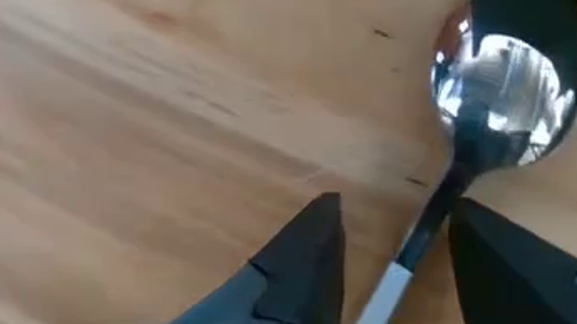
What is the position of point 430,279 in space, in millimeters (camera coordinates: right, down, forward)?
(27, 23, 103)

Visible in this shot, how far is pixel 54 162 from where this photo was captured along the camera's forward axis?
4.17 inches

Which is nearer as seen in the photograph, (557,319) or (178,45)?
(557,319)

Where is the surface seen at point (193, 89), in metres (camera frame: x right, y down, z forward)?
(-0.018, -0.014, 0.106)

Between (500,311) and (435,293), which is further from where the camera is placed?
(435,293)

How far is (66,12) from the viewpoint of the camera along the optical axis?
10.8cm

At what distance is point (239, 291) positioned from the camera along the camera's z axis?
68 mm

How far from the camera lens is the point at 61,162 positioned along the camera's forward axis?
10.6cm

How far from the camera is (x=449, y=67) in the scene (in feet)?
0.317

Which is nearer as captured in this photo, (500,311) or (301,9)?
(500,311)

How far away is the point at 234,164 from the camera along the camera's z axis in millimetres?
105

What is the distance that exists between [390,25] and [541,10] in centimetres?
2.9

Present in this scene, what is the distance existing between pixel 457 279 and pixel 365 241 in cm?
1.8

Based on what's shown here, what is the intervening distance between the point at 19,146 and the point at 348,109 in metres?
0.061

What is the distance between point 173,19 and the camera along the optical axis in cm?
10.7

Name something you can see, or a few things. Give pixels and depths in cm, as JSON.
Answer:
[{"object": "spoon", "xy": [490, 114], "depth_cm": 9.4}]

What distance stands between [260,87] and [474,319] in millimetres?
57

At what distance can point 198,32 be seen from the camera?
10.7cm
